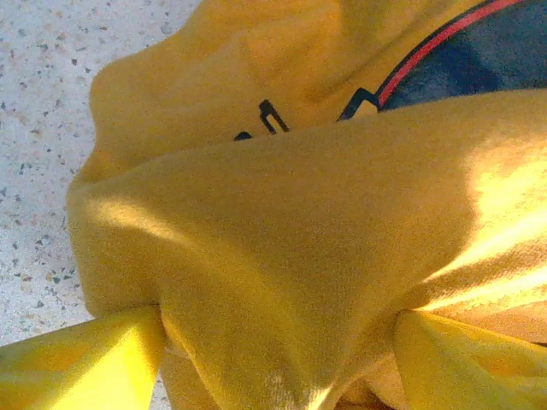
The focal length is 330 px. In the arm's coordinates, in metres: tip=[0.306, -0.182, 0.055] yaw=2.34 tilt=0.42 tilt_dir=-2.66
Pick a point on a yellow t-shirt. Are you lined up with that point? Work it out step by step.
Yellow t-shirt: at (279, 245)
Where the gripper would land: (277, 326)
Offset right in the image ≈ 0.000 m
Offset up in the image ≈ 0.023 m
Image right, in the arm's axes = (cos(yaw), sin(yaw)) = (cos(2.34), sin(2.34)) = (-0.696, 0.718)
Image up, in the arm's axes = (-sin(yaw), cos(yaw)) = (-0.718, -0.696)
Move = offset right × image right + offset up × image up = 0.000 × (-0.696, 0.718) + 0.023 × (-0.718, -0.696) = (-0.017, -0.016) m
New position = tip + move = (0.306, -0.182) + (-0.017, -0.016) = (0.289, -0.198) m
Distance to move = √((-0.017)² + (-0.016)²) = 0.023 m
Lined up (within 0.02 m)? 0.023 ≥ 0.02, so no
